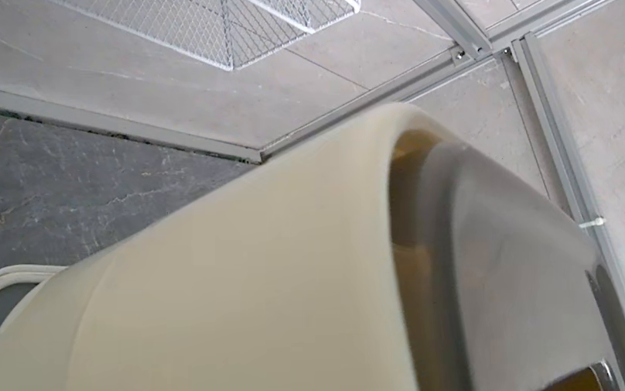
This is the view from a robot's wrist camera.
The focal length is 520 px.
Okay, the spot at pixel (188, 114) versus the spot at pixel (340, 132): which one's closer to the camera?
The spot at pixel (340, 132) is closest.
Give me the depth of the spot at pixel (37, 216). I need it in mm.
569 millimetres, roughly.
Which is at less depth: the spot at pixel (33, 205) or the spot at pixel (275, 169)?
Should be the spot at pixel (275, 169).
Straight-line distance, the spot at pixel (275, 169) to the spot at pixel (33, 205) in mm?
About 566 millimetres apart.
